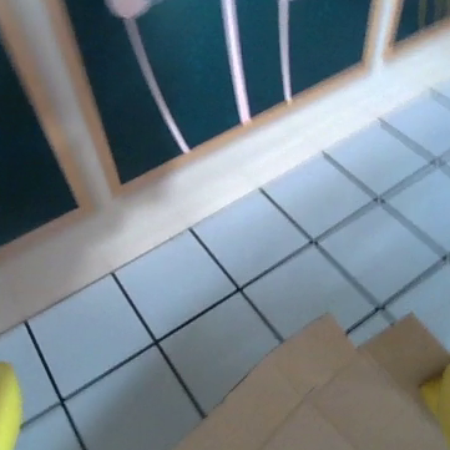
fingertip-to-brown cardboard paper box at (327, 423) distance ... 291 mm
